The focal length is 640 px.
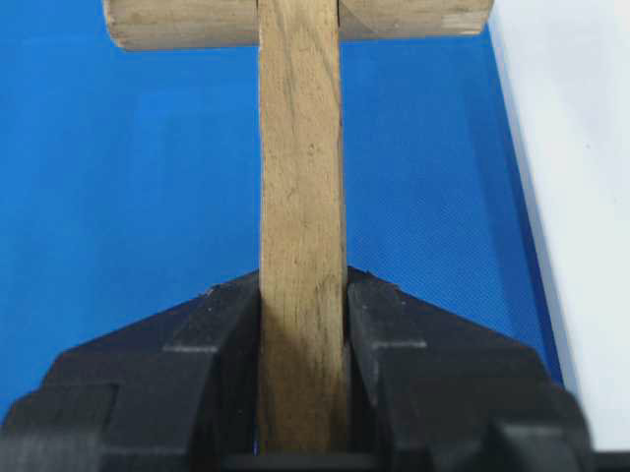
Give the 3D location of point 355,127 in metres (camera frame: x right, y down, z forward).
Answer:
(0.023, -0.059, 0.320)

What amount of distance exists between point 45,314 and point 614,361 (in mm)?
241

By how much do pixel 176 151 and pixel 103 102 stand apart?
58mm

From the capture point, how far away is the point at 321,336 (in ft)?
0.419

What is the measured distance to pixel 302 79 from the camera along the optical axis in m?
0.135

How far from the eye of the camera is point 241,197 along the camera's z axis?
30.7 centimetres

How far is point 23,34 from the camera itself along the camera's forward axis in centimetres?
37.7

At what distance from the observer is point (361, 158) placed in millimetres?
310

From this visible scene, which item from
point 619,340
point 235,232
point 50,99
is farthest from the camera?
point 50,99

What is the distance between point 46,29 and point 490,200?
0.901 ft

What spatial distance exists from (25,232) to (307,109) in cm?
22.4

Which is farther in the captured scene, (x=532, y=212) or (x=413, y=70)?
(x=413, y=70)

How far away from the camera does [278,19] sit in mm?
138

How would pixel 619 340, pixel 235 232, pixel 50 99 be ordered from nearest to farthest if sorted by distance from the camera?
pixel 619 340, pixel 235 232, pixel 50 99

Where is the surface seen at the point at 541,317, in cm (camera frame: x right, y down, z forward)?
(9.6, 2.9, 26.5)

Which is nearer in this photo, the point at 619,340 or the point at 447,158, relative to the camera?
the point at 619,340

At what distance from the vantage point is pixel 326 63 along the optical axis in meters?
0.135

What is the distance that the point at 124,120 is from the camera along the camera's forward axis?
33.9 centimetres

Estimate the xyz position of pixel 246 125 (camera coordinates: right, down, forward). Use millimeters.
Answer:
(-33, -62, 328)

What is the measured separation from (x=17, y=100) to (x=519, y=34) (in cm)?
27.3

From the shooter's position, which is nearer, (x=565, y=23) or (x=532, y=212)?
(x=532, y=212)

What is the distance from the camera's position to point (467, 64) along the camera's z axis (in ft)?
1.095

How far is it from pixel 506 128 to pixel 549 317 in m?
0.099
